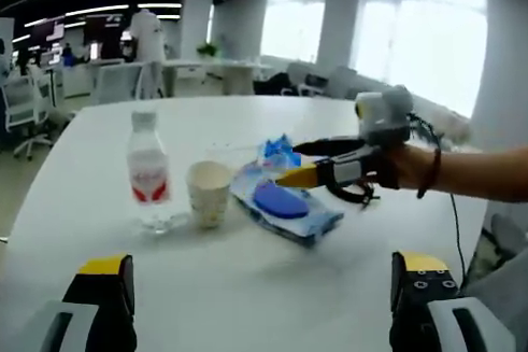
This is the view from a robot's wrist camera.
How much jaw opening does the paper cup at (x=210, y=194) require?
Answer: approximately 5.2 cm
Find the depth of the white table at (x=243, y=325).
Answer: approximately 20.0 cm
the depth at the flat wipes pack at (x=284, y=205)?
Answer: approximately 38.2 cm
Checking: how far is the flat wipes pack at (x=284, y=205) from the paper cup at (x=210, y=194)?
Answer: approximately 14.6 cm
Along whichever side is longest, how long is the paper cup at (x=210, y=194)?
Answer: approximately 10.0 cm
